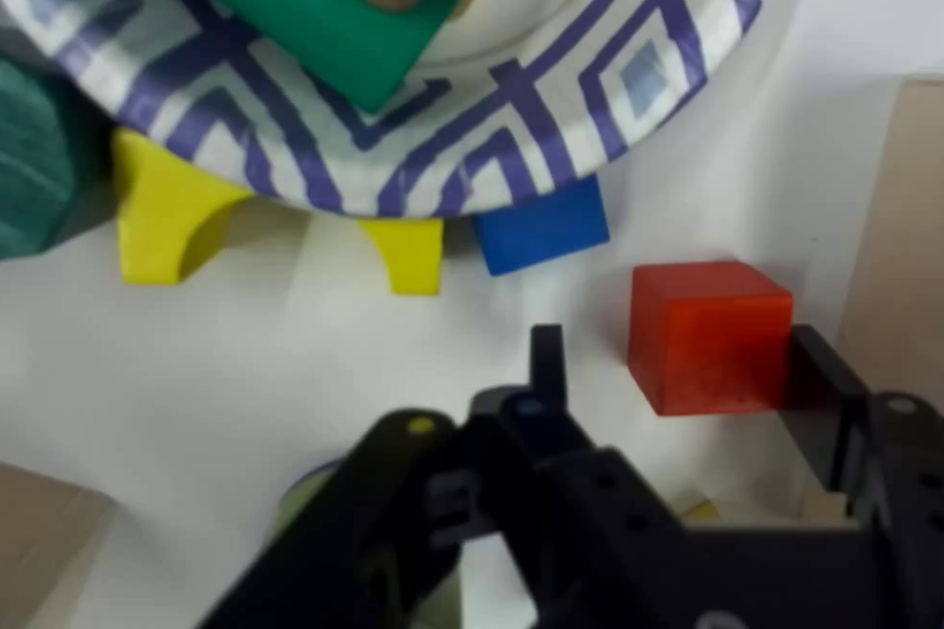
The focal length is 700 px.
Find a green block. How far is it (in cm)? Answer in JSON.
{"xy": [8, 147], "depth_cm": 11.5}
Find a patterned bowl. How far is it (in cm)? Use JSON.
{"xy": [537, 133], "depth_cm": 13.4}
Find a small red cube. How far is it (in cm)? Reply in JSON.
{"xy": [708, 349], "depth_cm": 15.9}
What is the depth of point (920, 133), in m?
0.169
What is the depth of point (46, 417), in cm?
17.2
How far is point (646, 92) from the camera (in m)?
0.132
